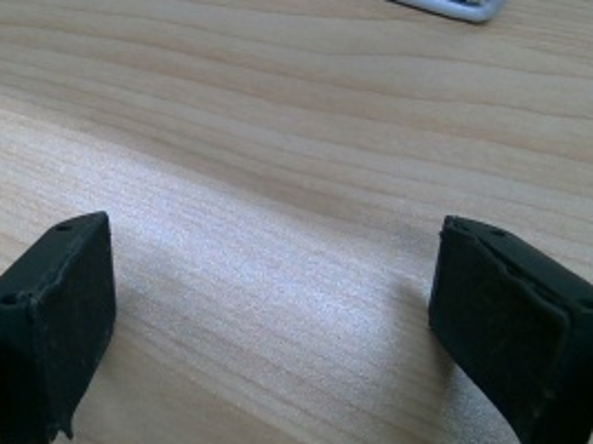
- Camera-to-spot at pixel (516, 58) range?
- Approximately 0.153m.
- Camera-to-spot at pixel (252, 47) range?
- Approximately 0.144m.
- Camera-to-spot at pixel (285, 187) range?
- Approximately 0.121m.
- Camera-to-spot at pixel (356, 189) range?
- Approximately 0.124m.
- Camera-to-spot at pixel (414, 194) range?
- Approximately 0.125m.
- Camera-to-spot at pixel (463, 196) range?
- Approximately 0.126m.
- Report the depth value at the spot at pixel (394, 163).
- Close to 0.129m.
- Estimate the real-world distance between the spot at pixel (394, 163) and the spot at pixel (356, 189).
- ~0.013m
